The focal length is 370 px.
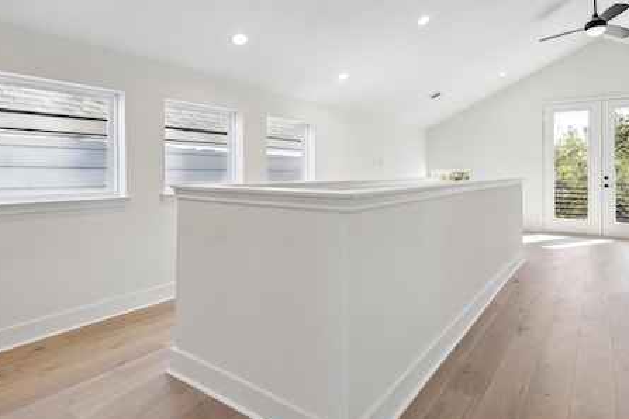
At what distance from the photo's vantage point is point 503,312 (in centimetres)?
288

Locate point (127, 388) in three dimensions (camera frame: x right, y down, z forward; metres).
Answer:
(-0.94, 0.91, 2.13)

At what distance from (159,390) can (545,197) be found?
21.3ft

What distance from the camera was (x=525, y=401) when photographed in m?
1.79

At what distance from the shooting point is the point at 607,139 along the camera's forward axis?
554 centimetres

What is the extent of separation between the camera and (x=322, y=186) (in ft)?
9.67

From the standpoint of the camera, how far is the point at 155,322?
119 inches

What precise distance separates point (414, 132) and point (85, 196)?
5678mm

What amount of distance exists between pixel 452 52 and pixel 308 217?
399 cm

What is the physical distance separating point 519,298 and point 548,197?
3.99 meters

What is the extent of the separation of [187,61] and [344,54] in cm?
154

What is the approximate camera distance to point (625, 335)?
240 cm

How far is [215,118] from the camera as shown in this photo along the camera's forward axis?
156 inches

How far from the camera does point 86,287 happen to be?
304 centimetres

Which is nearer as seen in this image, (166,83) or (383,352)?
(383,352)

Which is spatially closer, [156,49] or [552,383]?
[552,383]

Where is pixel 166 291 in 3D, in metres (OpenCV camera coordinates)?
(-1.28, 0.70, 3.53)

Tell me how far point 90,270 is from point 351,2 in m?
2.96

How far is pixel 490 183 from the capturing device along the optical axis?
302 cm

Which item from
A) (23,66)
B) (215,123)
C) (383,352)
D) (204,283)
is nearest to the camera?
(383,352)

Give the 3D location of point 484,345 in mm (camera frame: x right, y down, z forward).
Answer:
(1094, 855, 2376)

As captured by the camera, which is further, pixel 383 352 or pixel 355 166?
pixel 355 166

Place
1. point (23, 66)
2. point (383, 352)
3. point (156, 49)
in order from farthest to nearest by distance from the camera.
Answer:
point (156, 49), point (23, 66), point (383, 352)
